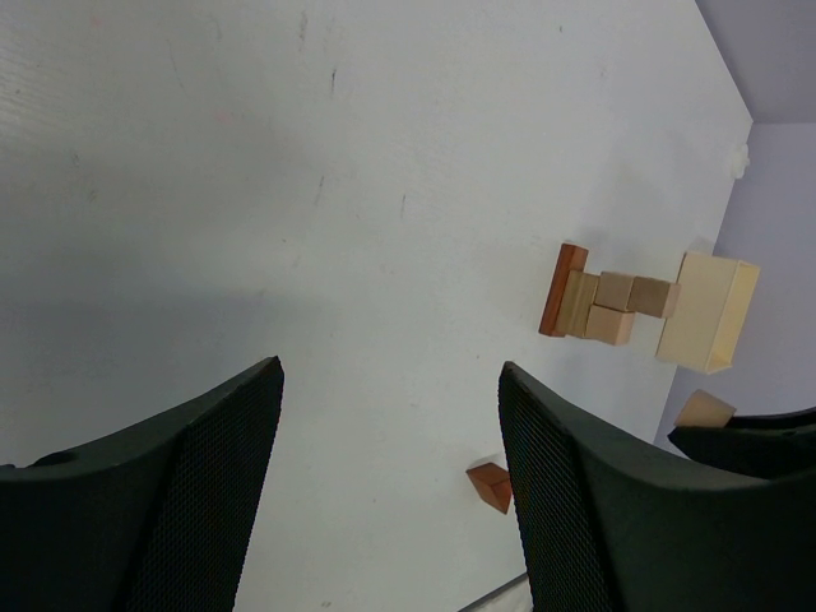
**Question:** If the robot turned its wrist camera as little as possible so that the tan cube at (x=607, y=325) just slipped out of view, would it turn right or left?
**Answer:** Left

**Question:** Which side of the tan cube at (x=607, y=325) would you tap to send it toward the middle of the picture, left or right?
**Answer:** Right

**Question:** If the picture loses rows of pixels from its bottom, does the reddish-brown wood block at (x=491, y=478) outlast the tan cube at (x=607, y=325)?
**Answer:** No

